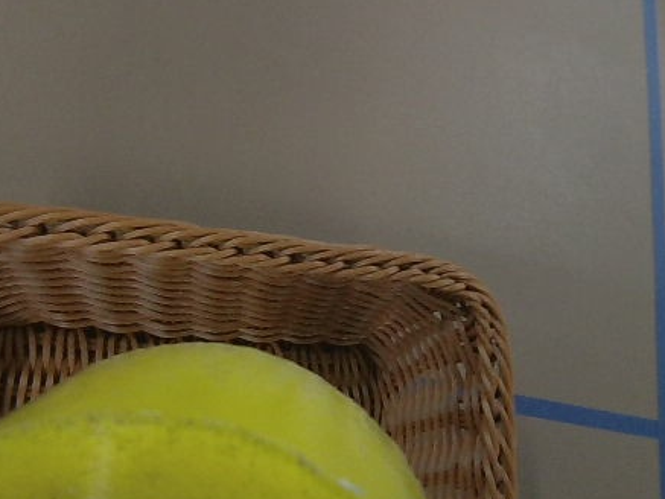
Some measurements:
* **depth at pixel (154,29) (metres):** 0.370
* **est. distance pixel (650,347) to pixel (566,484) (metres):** 0.096
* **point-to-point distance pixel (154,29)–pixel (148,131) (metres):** 0.059
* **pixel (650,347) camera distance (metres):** 0.400
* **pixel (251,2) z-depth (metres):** 0.391
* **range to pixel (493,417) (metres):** 0.291
